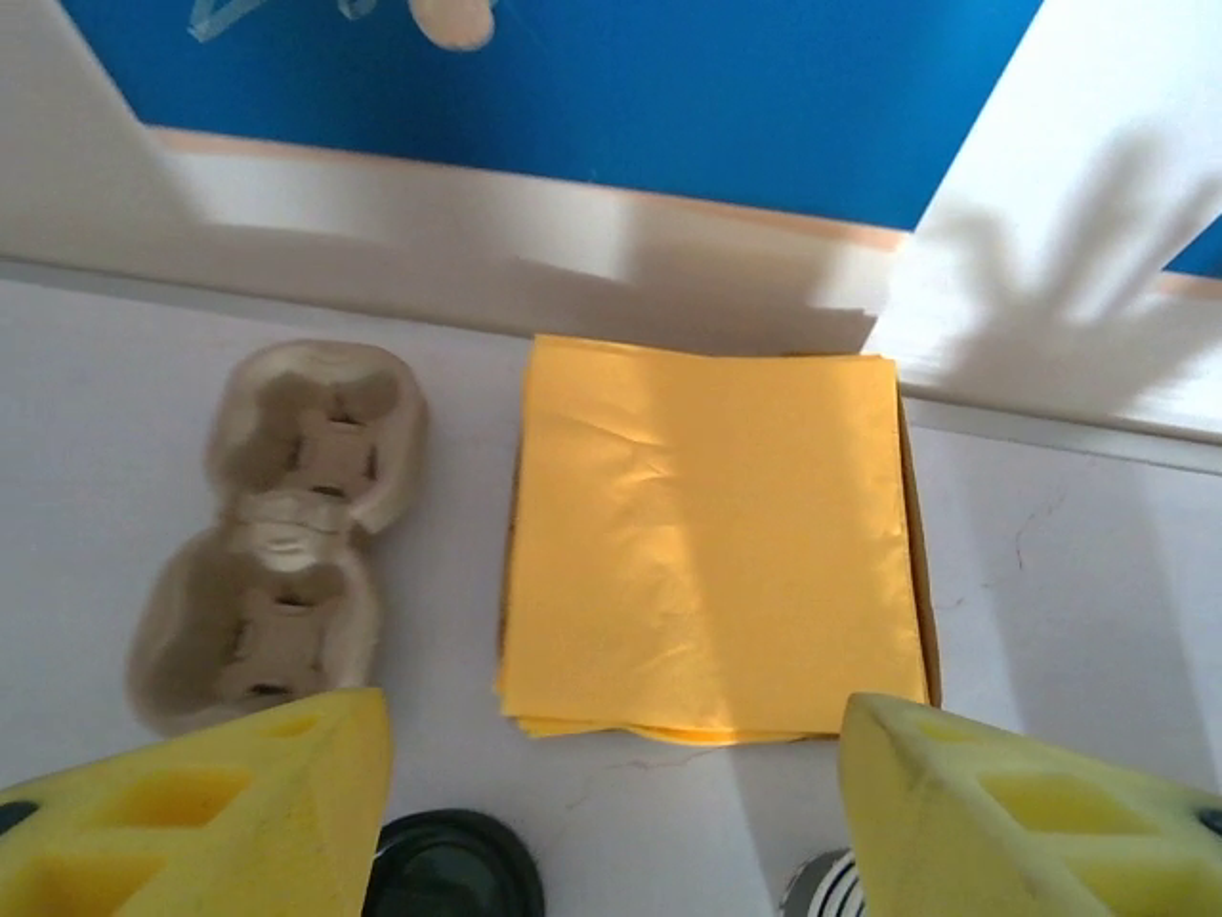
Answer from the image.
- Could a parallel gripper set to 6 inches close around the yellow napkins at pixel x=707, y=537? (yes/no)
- No
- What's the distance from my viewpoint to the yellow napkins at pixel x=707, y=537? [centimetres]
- 38.6 centimetres
